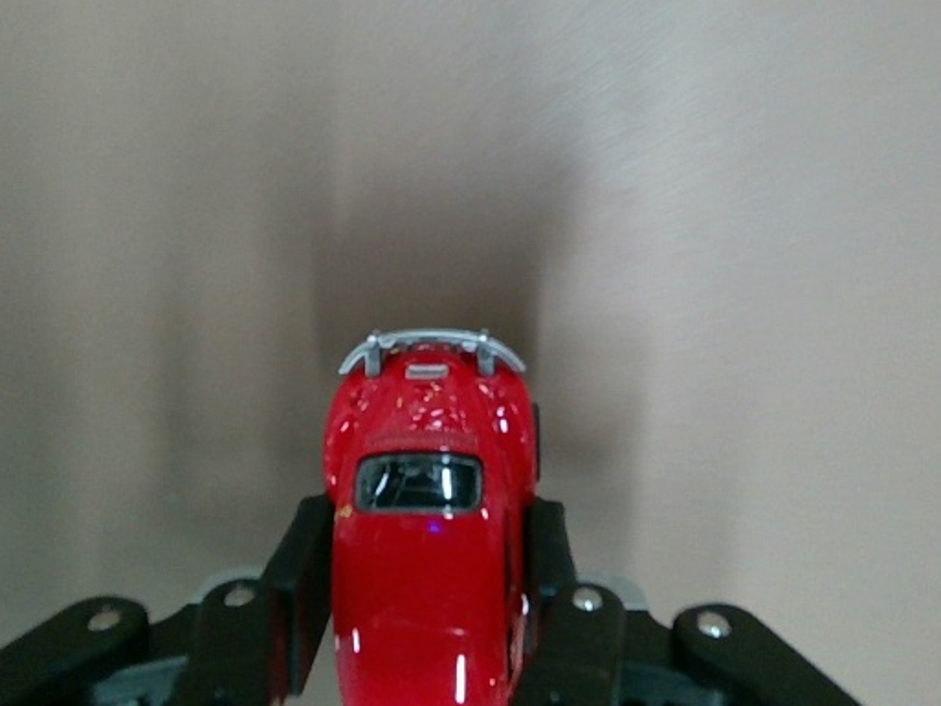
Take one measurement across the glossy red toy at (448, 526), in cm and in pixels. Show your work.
Real size ≈ 3.9 cm
Opposite edges: (332, 526), (525, 526)
Apparent size = 525 − 332 = 193 px
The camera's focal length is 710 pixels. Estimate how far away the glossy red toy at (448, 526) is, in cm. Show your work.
Distance from the camera = focal length × real size / apparent size = 710 × 3.9 / 193 = 14.3 cm
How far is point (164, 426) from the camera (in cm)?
18.2
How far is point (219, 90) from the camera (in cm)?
16.9
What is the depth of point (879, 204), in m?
0.173
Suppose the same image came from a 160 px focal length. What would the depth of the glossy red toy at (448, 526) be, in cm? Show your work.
Distance from the camera = focal length × real size / apparent size = 160 × 3.9 / 193 = 3.2 cm
